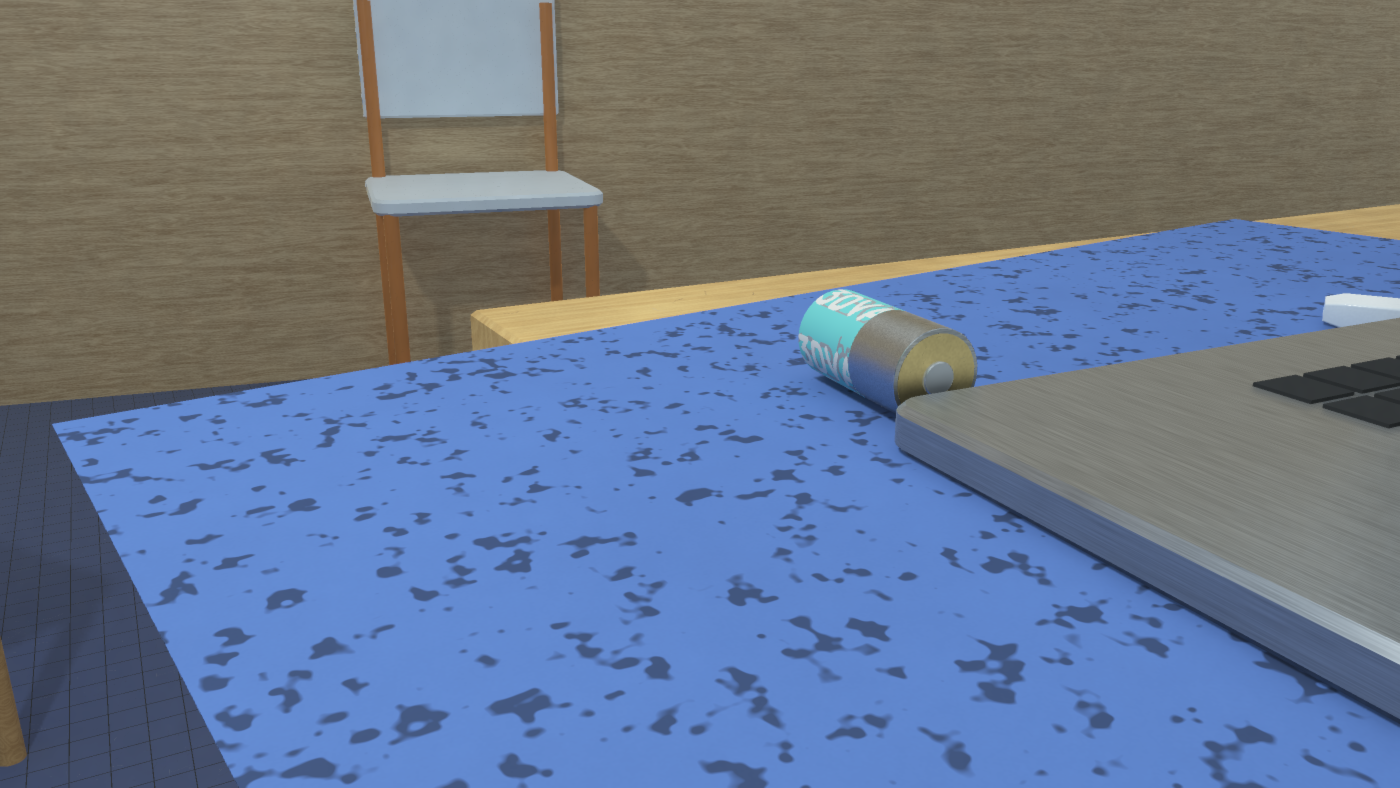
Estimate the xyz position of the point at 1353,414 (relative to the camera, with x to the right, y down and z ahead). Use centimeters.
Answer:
(15.1, 0.5, 24.9)

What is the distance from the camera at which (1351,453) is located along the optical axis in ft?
0.75

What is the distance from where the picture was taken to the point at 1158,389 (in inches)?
10.62

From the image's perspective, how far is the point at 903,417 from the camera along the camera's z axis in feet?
0.84

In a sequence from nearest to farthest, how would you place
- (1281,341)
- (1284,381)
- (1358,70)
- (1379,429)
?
(1379,429)
(1284,381)
(1281,341)
(1358,70)

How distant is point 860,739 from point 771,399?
154 mm

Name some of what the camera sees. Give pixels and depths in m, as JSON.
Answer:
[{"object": "battery", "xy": [883, 349], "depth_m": 0.276}]

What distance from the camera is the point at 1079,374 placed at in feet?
0.93

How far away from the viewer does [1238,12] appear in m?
3.00

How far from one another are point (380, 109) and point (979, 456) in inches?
89.99

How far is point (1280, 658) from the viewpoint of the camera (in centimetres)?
17.3

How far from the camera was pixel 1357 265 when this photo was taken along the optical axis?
48.5 cm

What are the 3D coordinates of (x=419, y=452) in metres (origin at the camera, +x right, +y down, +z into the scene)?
(-0.068, 0.014, 0.260)

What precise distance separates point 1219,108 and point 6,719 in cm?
316.2

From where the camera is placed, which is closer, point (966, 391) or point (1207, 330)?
point (966, 391)

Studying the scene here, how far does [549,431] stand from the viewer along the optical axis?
27.5cm

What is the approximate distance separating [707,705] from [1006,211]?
2.96 meters

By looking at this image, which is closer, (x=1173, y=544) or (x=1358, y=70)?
(x=1173, y=544)
